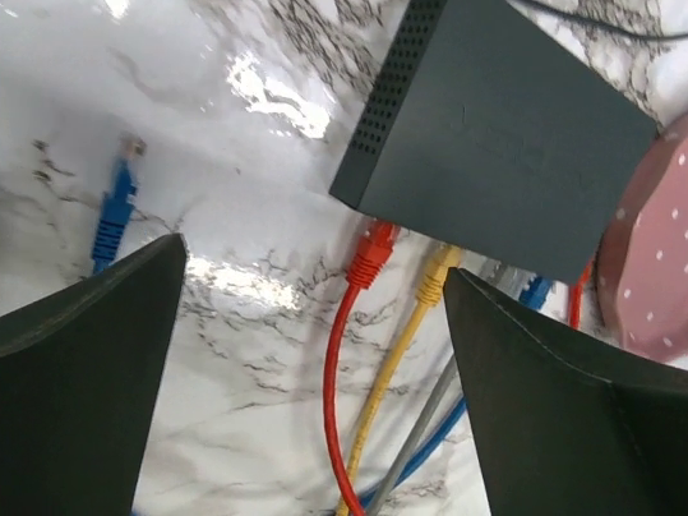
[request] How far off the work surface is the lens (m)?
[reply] 0.184 m
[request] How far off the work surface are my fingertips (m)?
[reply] 0.062 m
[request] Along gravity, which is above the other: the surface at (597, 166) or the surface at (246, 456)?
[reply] the surface at (597, 166)
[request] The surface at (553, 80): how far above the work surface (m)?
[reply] 0.025 m
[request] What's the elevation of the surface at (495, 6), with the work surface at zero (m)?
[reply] 0.025 m
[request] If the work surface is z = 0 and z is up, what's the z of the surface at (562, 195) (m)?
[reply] 0.025 m
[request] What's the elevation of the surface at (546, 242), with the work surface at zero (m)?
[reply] 0.025 m
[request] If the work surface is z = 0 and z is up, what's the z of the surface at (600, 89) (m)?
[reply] 0.026 m
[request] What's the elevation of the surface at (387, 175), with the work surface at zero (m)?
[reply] 0.025 m
